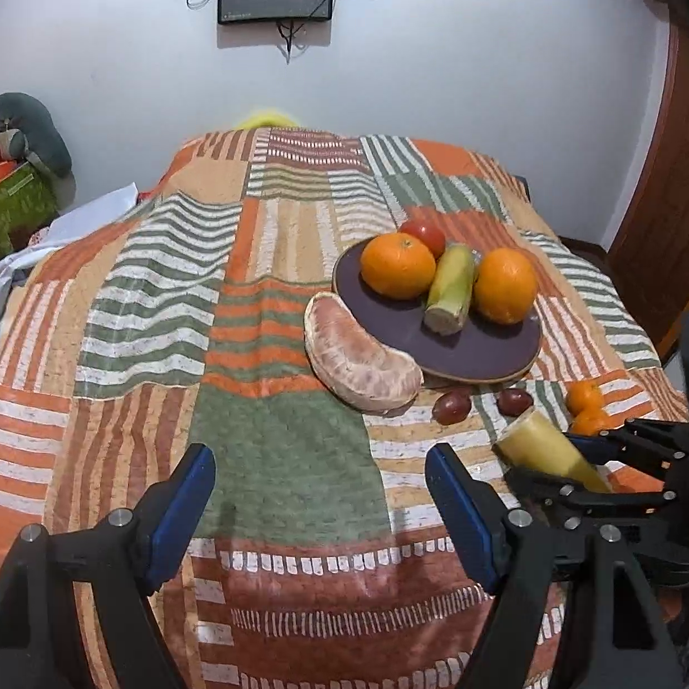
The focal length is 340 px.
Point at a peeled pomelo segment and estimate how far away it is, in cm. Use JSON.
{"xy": [374, 378], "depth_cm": 20.9}
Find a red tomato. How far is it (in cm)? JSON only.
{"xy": [430, 235], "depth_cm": 29.8}
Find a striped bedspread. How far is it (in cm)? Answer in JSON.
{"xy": [321, 596], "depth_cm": 13.2}
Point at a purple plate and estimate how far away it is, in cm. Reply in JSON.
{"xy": [486, 353], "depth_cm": 25.7}
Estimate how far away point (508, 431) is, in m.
0.185
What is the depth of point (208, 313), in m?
0.261
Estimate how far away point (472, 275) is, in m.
0.276
